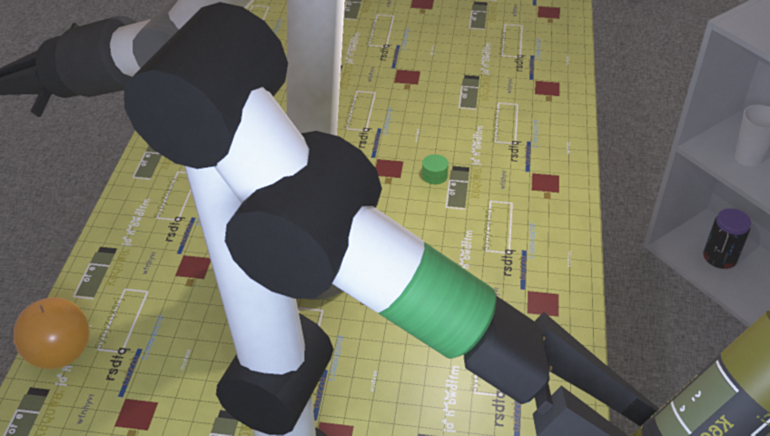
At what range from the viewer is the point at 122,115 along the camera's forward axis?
8.246ft

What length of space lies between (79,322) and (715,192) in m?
1.680

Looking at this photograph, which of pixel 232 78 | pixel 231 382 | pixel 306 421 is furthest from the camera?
pixel 306 421

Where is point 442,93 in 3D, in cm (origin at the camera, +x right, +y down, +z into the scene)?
(8.2, -17.8, 130.0)

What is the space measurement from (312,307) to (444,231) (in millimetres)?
194

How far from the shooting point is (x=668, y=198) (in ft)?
6.753

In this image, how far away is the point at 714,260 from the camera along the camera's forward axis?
2077mm

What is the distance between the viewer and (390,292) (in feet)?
1.777

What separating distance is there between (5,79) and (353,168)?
0.596 m

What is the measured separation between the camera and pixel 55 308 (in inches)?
36.65

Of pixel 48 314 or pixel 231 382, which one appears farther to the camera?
pixel 48 314

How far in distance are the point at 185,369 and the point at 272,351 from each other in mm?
308

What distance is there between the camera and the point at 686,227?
7.173 ft

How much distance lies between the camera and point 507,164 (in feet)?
3.903

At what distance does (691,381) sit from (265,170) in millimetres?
316

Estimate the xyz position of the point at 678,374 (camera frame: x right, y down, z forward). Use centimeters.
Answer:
(61.3, 32.7, 189.7)

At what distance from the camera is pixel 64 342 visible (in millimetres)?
921

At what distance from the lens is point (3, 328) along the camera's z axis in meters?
1.986

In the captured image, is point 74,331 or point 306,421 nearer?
point 306,421

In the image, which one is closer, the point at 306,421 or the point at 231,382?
the point at 231,382

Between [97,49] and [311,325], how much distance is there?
0.360 meters

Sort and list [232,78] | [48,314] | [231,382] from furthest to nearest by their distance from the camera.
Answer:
1. [48,314]
2. [231,382]
3. [232,78]

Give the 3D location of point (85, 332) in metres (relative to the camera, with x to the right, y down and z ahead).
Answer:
(-0.310, 0.119, 0.944)
